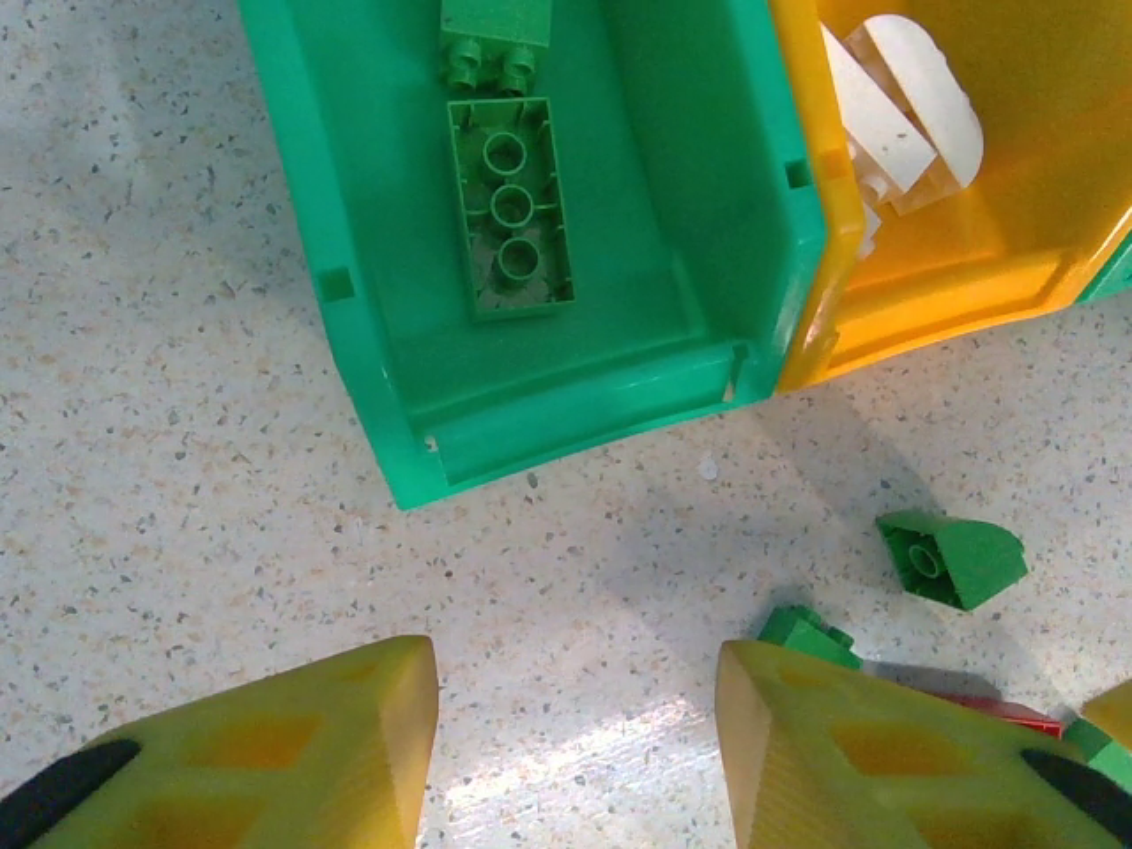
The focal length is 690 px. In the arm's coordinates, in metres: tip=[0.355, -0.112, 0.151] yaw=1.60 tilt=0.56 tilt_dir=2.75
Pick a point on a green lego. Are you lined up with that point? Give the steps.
Green lego: at (952, 561)
Spot straight below the gripper: (476, 540)
Offset right in the image ≈ 0.157 m
Offset up in the image ≈ -0.009 m
Image right, in the arm's axes = (cos(yaw), sin(yaw)) = (cos(1.60), sin(1.60)) = (-0.029, 1.000)
Image up, in the arm's axes = (-sin(yaw), cos(yaw)) = (-1.000, -0.029)
Move = offset right * image right + offset up * image up = 0.157 * (-0.029, 1.000) + (-0.009) * (-1.000, -0.029) = (0.004, 0.157) m
New position = tip + move = (0.355, -0.112) + (0.004, 0.157) = (0.359, 0.045) m
Distance to move = sqrt(0.004^2 + 0.157^2) = 0.157 m
Lined up (within 0.02 m)? 0.157 >= 0.02, so no
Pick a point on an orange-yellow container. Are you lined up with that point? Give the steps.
Orange-yellow container: at (1019, 84)
Spot straight below the gripper: (476, 540)
Offset right in the image ≈ 0.178 m
Offset up in the image ≈ 0.153 m
Image right, in the arm's axes = (cos(yaw), sin(yaw)) = (cos(1.60), sin(1.60)) = (-0.029, 1.000)
Image up, in the arm's axes = (-sin(yaw), cos(yaw)) = (-1.000, -0.029)
Move = offset right * image right + offset up * image up = 0.178 * (-0.029, 1.000) + 0.153 * (-1.000, -0.029) = (-0.158, 0.174) m
New position = tip + move = (0.355, -0.112) + (-0.158, 0.174) = (0.197, 0.062) m
Distance to move = sqrt((-0.158)^2 + 0.174^2) = 0.235 m
Lined up (within 0.02 m)? 0.235 >= 0.02, so no
